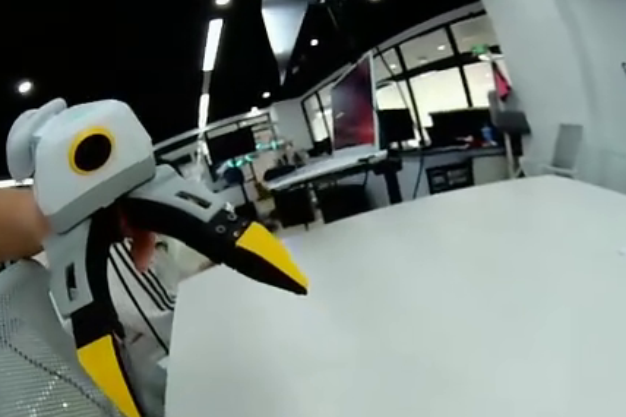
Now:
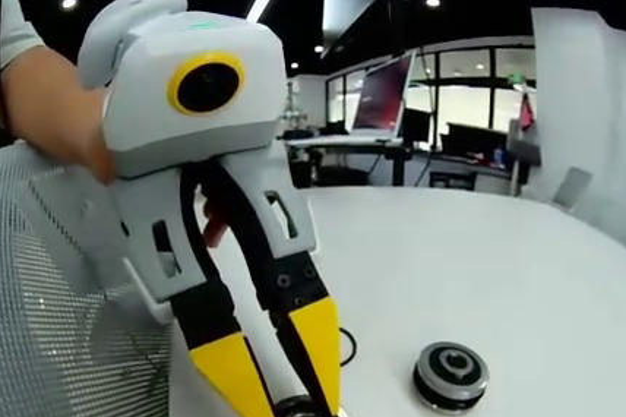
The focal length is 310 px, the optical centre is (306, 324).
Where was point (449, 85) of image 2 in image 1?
[418, 74]
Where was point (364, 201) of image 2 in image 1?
[358, 232]
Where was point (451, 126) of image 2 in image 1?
[433, 116]
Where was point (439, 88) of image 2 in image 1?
[409, 80]
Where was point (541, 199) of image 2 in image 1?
[540, 168]
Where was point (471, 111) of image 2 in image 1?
[448, 95]
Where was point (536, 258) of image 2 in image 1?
[564, 259]
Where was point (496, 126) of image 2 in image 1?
[476, 103]
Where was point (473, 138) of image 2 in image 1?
[457, 122]
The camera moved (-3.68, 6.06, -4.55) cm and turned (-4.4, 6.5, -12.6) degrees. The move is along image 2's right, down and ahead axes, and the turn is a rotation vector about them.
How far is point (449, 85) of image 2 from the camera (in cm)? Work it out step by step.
Same point in image 1: (418, 74)
Lens distortion: too large to triangulate
Estimated depth ≈ 271.9 cm
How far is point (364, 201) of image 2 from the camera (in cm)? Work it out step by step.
Same point in image 1: (358, 232)
Lens distortion: too large to triangulate
Estimated depth ≈ 51.4 cm
